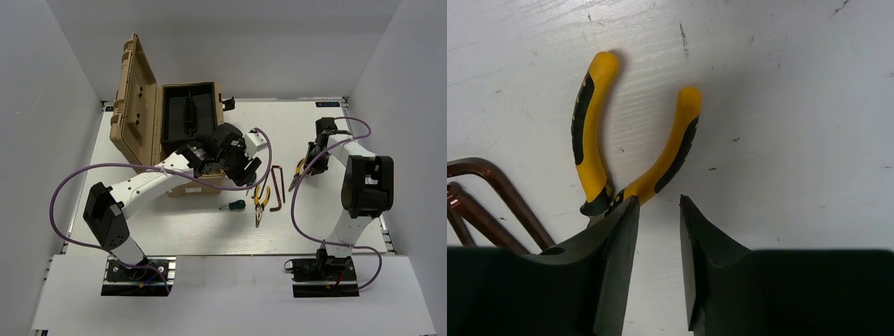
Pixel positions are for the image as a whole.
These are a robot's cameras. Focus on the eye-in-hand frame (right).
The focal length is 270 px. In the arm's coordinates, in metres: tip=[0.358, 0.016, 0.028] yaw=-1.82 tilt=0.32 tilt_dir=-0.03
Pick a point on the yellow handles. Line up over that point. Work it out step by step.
Yellow handles: at (592, 133)
Where the gripper would land: (660, 194)
Error right in the picture: about -0.032 m
Error up in the picture: about 0.037 m
Picture right, in the arm's axes = (cos(yaw), sin(yaw)) = (cos(-1.82), sin(-1.82)) = (-0.247, -0.969)
Picture up, in the arm's axes = (-sin(yaw), cos(yaw)) = (0.969, -0.247)
Move = error right * picture right + error up * picture up = -0.032 * (-0.247, -0.969) + 0.037 * (0.969, -0.247) = (0.044, 0.022) m
New position = tip + move = (0.358, 0.016) + (0.044, 0.022) = (0.402, 0.038) m
Length of the move = sqrt(0.044^2 + 0.022^2) = 0.049 m
Lined up before moving (within 0.02 m)? 0.049 >= 0.02, so no
